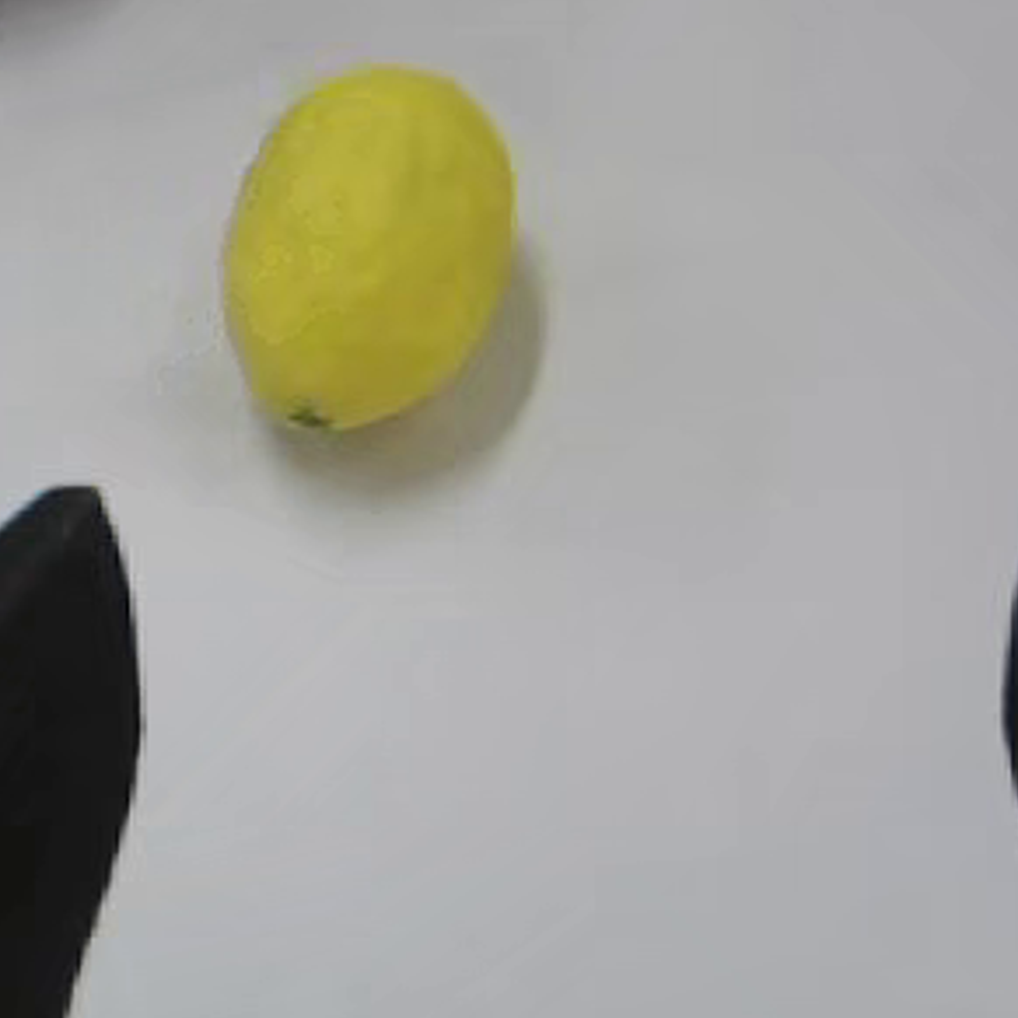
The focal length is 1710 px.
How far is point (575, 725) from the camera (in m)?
0.336
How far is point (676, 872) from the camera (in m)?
0.321
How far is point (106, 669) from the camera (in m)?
0.114
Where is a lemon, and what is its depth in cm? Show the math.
Position in the image: (376, 250)
Edge pixels: (370, 68), (370, 425)
Apparent size = 425 - 68 = 357 px
Physical size ≈ 7.3 cm
Depth = focal length * physical size / apparent size = 1710 * 7.3 / 357 = 35.0 cm
